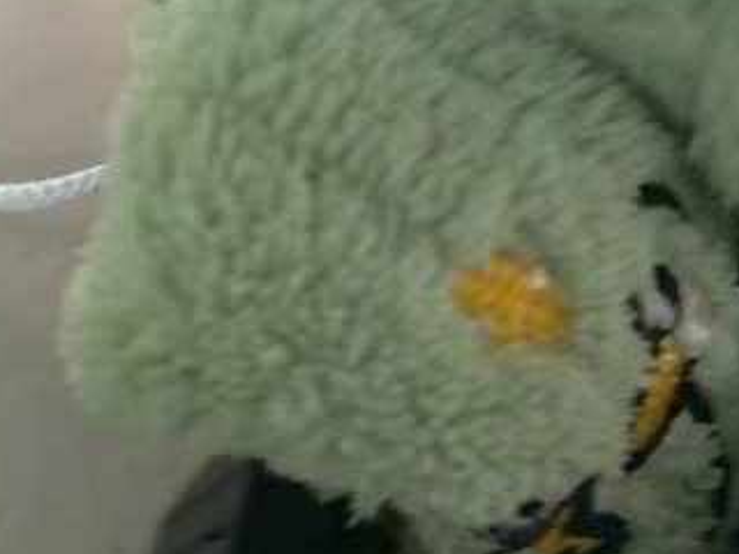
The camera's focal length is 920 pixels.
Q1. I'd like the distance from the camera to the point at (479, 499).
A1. Approx. 6.2cm

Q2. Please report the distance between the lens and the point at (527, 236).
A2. Approx. 5.9cm

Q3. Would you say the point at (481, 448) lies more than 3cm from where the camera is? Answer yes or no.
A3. Yes

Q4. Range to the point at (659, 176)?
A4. Approx. 6.2cm

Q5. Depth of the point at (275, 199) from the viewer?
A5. Approx. 5.7cm

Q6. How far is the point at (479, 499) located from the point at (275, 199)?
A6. Approx. 2.4cm

